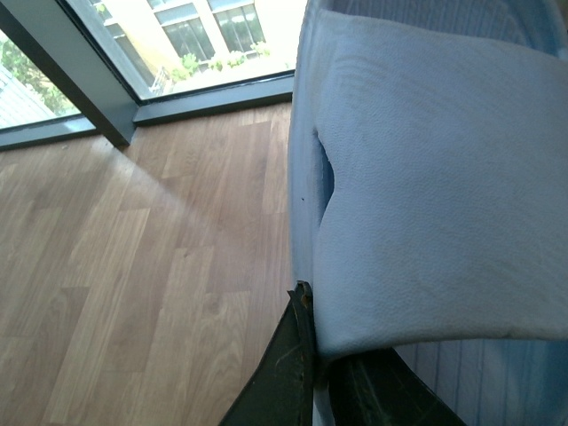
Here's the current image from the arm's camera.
<question>How distant is the point at column 548, row 325 from the point at column 99, row 28?
A: 61 centimeters
B: 126 centimeters</question>
<answer>B</answer>
<question>For this image, determine the depth of the point at column 56, row 360.
A: 75 centimeters
B: 121 centimeters
C: 197 centimeters</question>
<answer>A</answer>
<question>Is the gap between the camera and the point at column 392, row 313 smaller than 10 centimeters?
A: Yes
B: No</question>
<answer>A</answer>
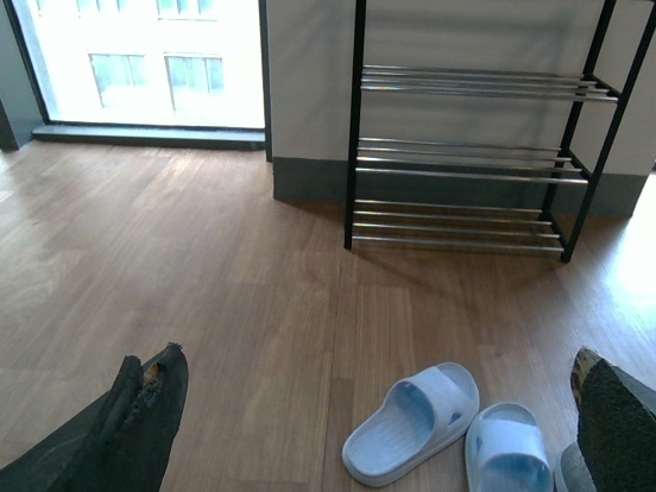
<question>How distant is the wall near column 310, row 64 from the point at column 233, row 171?
A: 51 centimeters
B: 25 centimeters
C: 217 centimeters
D: 105 centimeters</question>
<answer>A</answer>
<question>For this image, determine the depth of the wall near column 310, row 64.
A: 51 centimeters
B: 25 centimeters
C: 104 centimeters
D: 12 centimeters</question>
<answer>C</answer>
<question>Is the gap between the camera and the point at column 480, row 315 smaller than 46 centimeters?
A: No
B: Yes</question>
<answer>A</answer>
